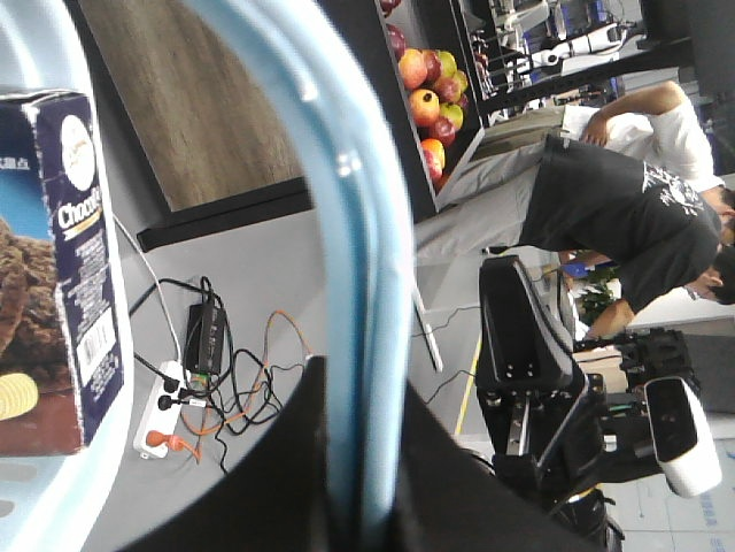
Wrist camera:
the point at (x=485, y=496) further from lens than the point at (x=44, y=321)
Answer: No.
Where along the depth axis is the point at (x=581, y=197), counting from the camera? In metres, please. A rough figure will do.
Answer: 1.9 metres.
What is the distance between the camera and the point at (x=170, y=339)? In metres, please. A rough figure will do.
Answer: 1.4 metres.
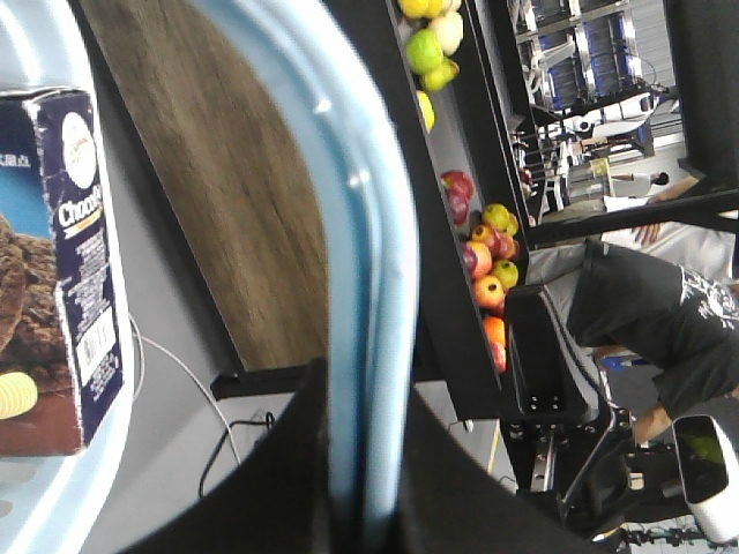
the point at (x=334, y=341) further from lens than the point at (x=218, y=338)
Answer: No.
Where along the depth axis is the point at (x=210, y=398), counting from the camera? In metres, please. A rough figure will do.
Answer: 1.4 metres.
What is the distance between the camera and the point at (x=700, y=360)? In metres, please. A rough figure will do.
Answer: 1.9 metres.
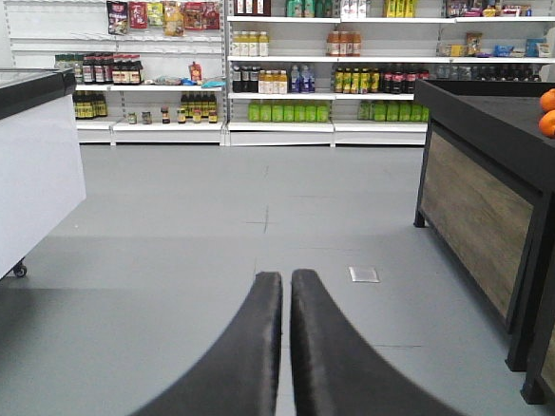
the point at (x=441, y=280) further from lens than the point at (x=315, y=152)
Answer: No.
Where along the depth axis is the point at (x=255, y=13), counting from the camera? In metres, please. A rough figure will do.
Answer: 3.7 metres.
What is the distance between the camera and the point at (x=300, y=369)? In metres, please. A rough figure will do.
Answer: 0.1 metres.
